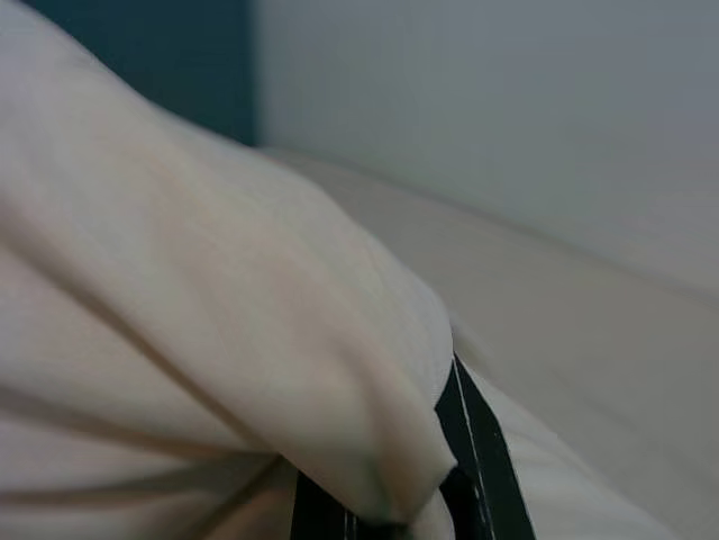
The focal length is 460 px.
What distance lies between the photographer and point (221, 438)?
0.066 m

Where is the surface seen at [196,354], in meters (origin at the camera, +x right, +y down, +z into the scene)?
(-0.023, 0.012, 0.063)

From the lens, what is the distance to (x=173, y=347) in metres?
0.064

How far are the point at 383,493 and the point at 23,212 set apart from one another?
0.067 metres

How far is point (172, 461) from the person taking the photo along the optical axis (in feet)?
0.240

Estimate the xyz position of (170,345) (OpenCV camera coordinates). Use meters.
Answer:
(-0.027, 0.011, 0.064)

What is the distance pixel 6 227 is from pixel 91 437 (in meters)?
0.034

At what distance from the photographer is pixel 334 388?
62 millimetres

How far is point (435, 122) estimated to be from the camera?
888mm

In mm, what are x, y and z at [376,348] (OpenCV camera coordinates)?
(2, 11, 64)

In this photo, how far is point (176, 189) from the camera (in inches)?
2.83

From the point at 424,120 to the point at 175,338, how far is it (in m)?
0.896

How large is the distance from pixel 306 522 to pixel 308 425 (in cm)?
1.3

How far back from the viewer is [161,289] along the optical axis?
66 mm

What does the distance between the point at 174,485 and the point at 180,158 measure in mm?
54

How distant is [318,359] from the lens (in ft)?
0.208

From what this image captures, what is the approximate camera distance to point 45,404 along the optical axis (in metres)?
0.067

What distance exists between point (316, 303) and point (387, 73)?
90.7cm
